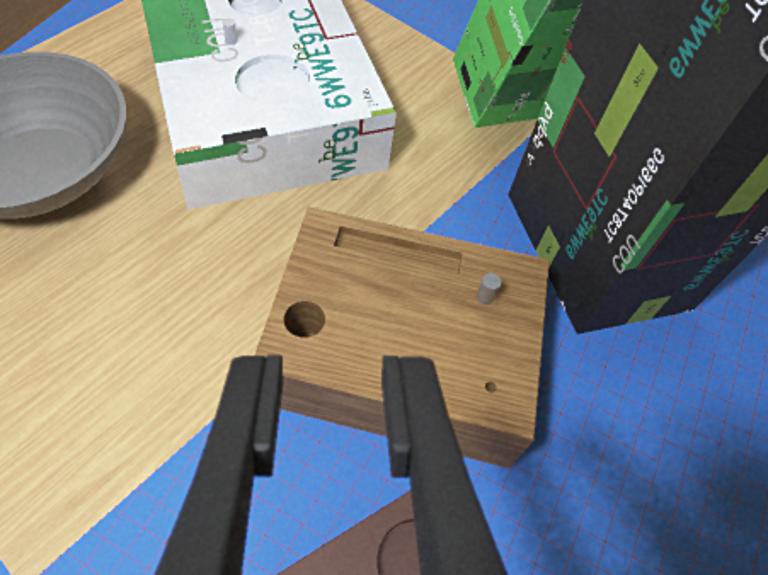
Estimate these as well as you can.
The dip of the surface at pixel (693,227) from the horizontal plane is 90 deg.
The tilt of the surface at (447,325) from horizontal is 0 deg.
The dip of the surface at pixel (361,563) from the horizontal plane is 0 deg.
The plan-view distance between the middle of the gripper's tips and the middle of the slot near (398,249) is 0.125 metres.
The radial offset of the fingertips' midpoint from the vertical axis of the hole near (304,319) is 0.087 metres.
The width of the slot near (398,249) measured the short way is 0.011 metres.
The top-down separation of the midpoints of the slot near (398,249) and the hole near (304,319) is 0.051 metres.
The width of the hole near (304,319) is 0.016 metres.
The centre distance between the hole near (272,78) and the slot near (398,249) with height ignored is 0.113 metres.
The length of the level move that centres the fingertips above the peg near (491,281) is 0.118 metres.
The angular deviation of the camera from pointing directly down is 33 deg.
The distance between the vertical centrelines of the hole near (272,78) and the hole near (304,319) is 0.133 metres.
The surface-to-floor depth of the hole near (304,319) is 0.026 metres.
